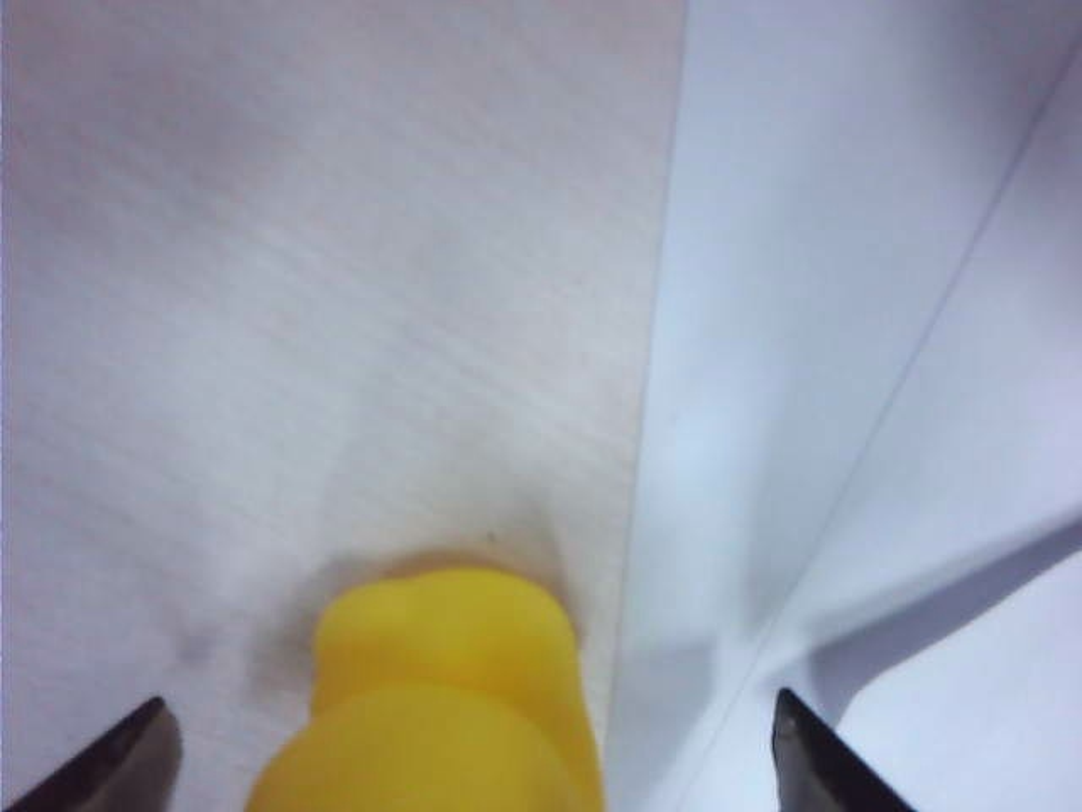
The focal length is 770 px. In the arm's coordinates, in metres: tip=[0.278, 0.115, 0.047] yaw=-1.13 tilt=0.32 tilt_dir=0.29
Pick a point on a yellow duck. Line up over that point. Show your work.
Yellow duck: pixel (448, 709)
Where the gripper would land: (485, 636)
Error right in the image: about -0.002 m
Error up in the image: about 0.008 m, ignoring height (the point only appears below the landing spot because of the viewpoint)
Image right, in the arm's axes = (cos(yaw), sin(yaw)) = (cos(-1.13), sin(-1.13)) = (0.427, -0.904)
Image up, in the arm's axes = (-sin(yaw), cos(yaw)) = (0.904, 0.427)
Move = error right * image right + error up * image up = -0.002 * (0.427, -0.904) + 0.008 * (0.904, 0.427) = (0.006, 0.005) m
New position = tip + move = (0.278, 0.115) + (0.006, 0.005) = (0.284, 0.120) m
Distance to move = sqrt(0.006^2 + 0.005^2) = 0.008 m
Lined up to begin with (within 0.02 m)? 0.008 < 0.02, so yes
